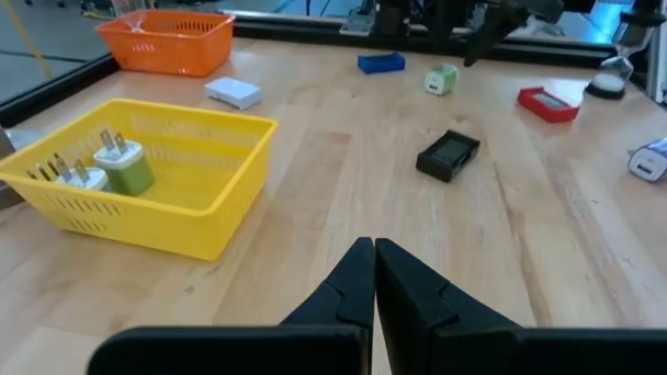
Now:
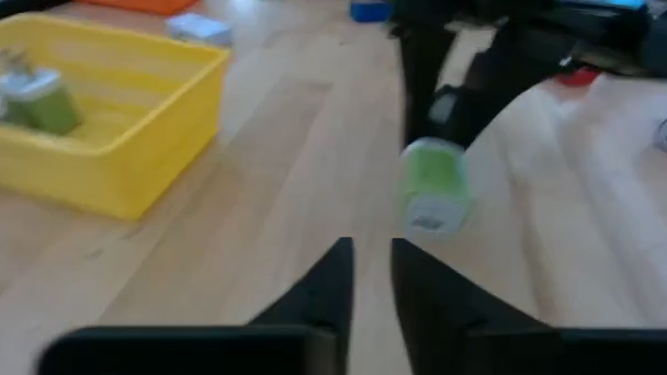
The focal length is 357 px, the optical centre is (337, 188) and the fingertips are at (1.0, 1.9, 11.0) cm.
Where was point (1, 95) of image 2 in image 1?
[100, 165]
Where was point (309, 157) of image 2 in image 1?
[341, 202]
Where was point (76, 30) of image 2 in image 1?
[154, 108]
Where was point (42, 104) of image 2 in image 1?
[129, 170]
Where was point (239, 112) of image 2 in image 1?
[278, 165]
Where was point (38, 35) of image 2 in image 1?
[123, 114]
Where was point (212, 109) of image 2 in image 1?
[264, 167]
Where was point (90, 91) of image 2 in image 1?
[159, 155]
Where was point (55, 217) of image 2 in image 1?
[150, 262]
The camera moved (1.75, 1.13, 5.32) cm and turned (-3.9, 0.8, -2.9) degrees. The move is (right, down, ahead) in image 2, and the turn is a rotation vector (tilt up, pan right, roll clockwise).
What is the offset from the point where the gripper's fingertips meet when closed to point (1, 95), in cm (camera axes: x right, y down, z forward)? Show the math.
In image 1: (100, 165)
Lens distortion: small
With the camera's turn undone = (100, 165) rotated by (3.9, -0.8, 2.9) degrees = (93, 128)
Disparity in x = 93 - 1 = 92 px
Pixels from centre = 93 - 337 = -244 px
Depth = (focal length × move right - pixels from centre × move ahead) / disparity = (357 × 1.75 - (-244) × 5.32) / 92 = (624.75 - (-1298.08)) / 92 = 1922.83 / 92 = 20.9 cm
Right of the camera ≈ -19.9 cm
Down from the camera ≈ -5.5 cm
From the fingertips = (right, down, depth) - fingertips = (-19.9, -5.5, 20.9) - (1.0, 1.9, 11.0) = (-20.9, -7.4, 9.9) cm
Between the fingers? no
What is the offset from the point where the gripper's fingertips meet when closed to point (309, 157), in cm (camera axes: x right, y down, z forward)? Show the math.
In image 1: (341, 202)
Lens distortion: small
With the camera's turn undone = (341, 202) rotated by (3.9, -0.8, 2.9) degrees = (336, 178)
Disparity in x = 336 - 309 = 27 px
Pixels from centre = 336 - 337 = -1 px
Depth = (focal length × move right - pixels from centre × move ahead) / disparity = (357 × 1.75 - (-1) × 5.32) / 27 = (624.75 - (-5.32)) / 27 = 630.07 / 27 = 23.3 cm
Right of the camera = (x - centre x) × depth / focal length = (309 - 337) × 23.3 / 357 = -1.8 cm
Down from the camera = (y - centre y) × depth / focal length = (157 - 188) × 23.3 / 357 = -2.0 cm
From the fingertips = (right, down, depth) - fingertips = (-1.8, -2.0, 23.3) - (1.0, 1.9, 11.0) = (-2.8, -3.9, 12.3) cm
Between the fingers? no
